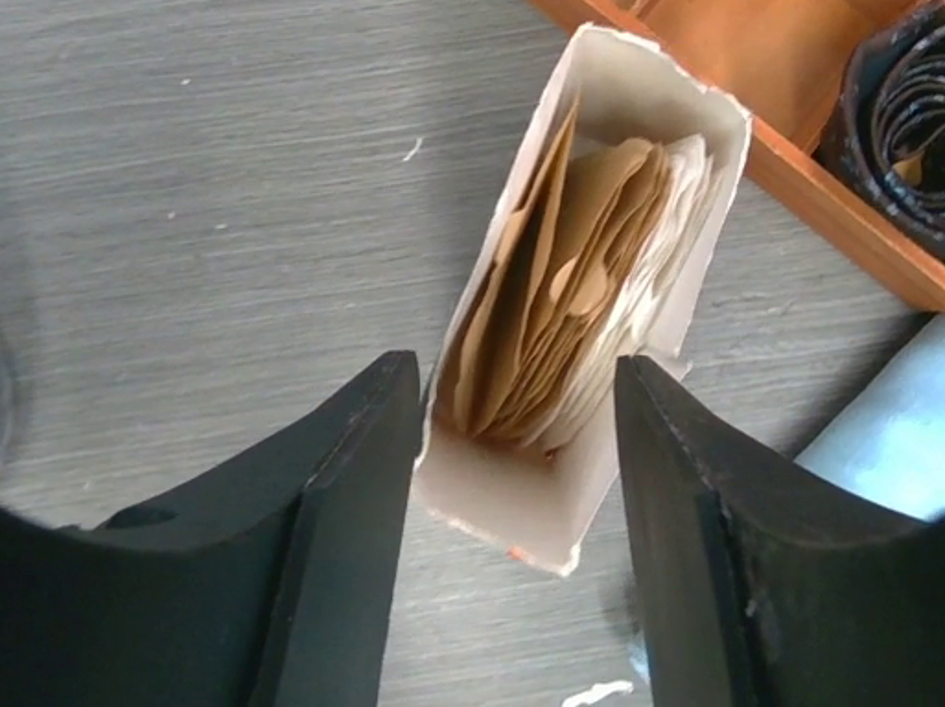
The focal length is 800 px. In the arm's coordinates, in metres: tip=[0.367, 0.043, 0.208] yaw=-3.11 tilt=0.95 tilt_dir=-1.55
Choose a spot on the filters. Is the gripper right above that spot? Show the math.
Filters: pixel (577, 275)
Spot straight below the gripper: (509, 356)
Gap right in the image ≈ 0.021 m
Gap up in the image ≈ 0.024 m
Image right, in the arm's axes = (cos(yaw), sin(yaw)) = (cos(-3.11), sin(-3.11)) = (-1.000, -0.032)
Image up, in the arm's axes = (-sin(yaw), cos(yaw)) = (0.032, -1.000)
Move = gap right * image right + gap up * image up = 0.021 * (-1.000, -0.032) + 0.024 * (0.032, -1.000) = (-0.020, -0.025) m
Target = tip + move = (0.367, 0.043) + (-0.020, -0.025) = (0.347, 0.018) m
Distance to move = sqrt((-0.020)^2 + (-0.025)^2) = 0.032 m
Lined up (within 0.02 m)? 0.032 >= 0.02, so no
